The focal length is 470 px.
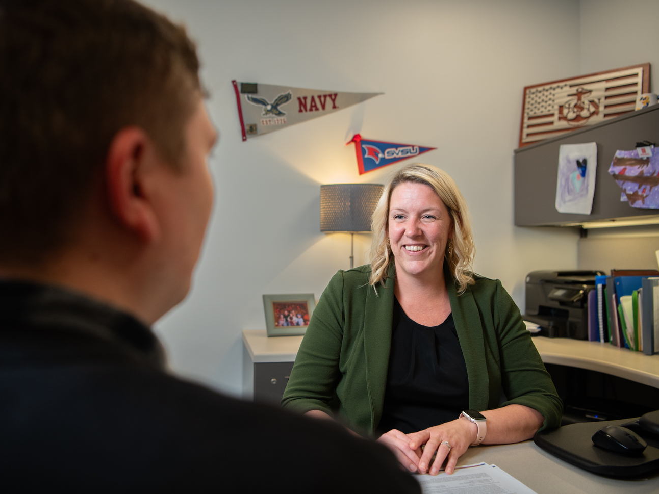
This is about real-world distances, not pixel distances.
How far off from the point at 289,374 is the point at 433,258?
0.92 m

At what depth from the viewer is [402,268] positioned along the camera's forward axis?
1497 mm

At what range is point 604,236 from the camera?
9.43 ft

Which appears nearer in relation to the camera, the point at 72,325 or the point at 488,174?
the point at 72,325

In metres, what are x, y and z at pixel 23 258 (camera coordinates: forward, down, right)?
(0.27, 0.01, -0.19)

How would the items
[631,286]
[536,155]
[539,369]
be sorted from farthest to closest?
[536,155], [631,286], [539,369]

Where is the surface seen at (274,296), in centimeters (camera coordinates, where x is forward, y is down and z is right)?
(255, 27, -30)

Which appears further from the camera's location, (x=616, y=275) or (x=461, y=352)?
(x=616, y=275)

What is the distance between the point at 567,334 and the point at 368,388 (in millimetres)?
1623

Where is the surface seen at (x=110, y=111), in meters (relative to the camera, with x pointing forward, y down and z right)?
(0.28, -0.08, -0.13)

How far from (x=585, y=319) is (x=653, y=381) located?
2.33 feet

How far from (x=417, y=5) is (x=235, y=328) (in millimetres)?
2205

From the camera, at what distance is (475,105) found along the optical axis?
2.94 m

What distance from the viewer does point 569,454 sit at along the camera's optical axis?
970 millimetres

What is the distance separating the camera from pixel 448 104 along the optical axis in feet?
9.52

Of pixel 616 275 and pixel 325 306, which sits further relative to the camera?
pixel 616 275

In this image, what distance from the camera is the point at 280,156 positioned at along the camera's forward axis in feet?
8.71

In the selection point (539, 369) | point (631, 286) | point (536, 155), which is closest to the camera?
point (539, 369)

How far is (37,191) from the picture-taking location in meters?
0.27

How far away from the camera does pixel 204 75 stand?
99.6 inches

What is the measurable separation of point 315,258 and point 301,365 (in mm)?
1414

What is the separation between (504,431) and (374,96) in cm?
213

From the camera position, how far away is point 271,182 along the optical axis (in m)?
2.64
